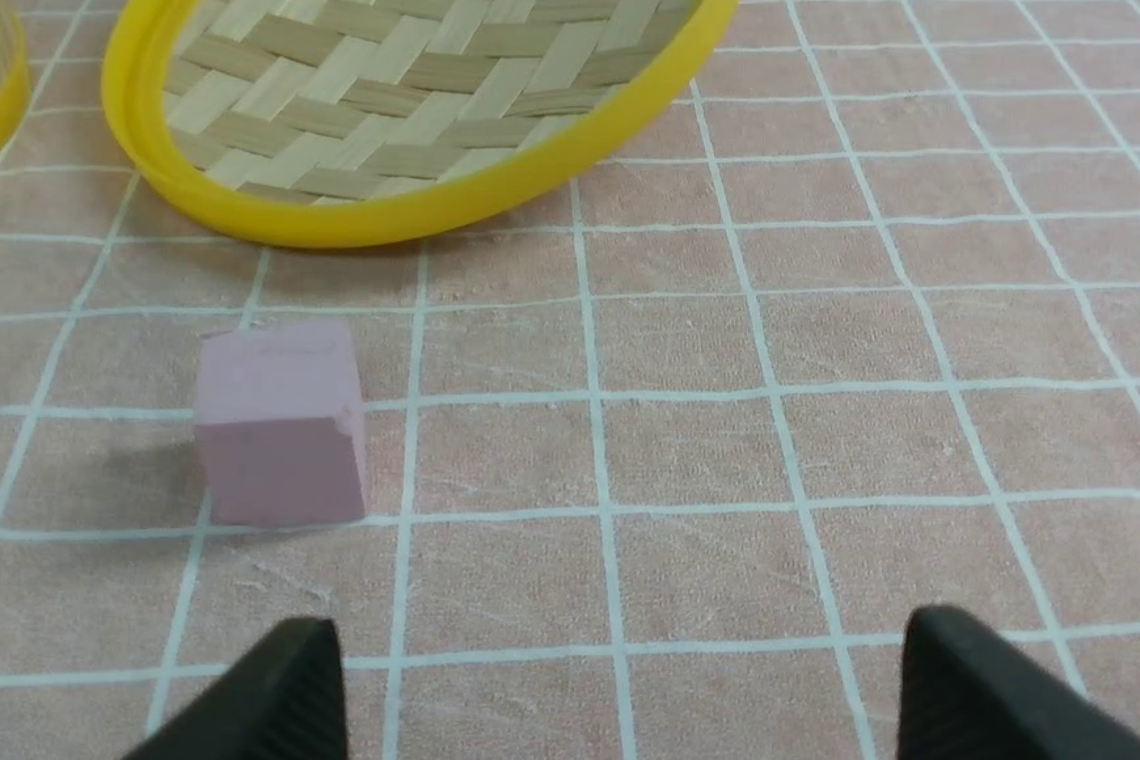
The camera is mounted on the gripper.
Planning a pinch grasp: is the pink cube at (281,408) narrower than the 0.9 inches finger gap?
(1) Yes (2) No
2
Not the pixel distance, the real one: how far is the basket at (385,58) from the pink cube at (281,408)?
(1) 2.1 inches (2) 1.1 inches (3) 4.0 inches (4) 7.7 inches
4
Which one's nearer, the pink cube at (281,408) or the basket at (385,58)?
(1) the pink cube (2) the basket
1
